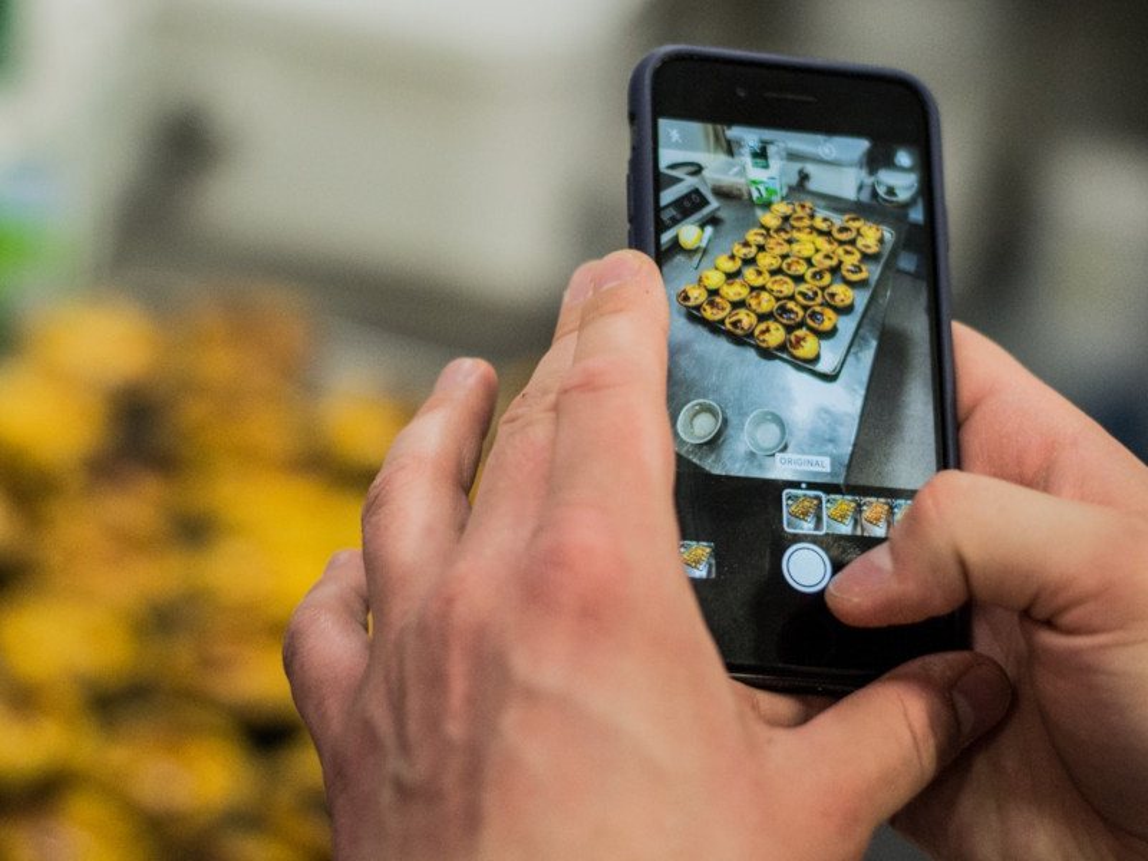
The black phone case at pixel column 943, row 339 is at a depth of 35 cm.
The depth of the smartphone at pixel column 795, row 339 is 34 cm.
For pixel column 624, row 642 versus pixel column 917, row 382, closer to the camera is pixel column 624, row 642.
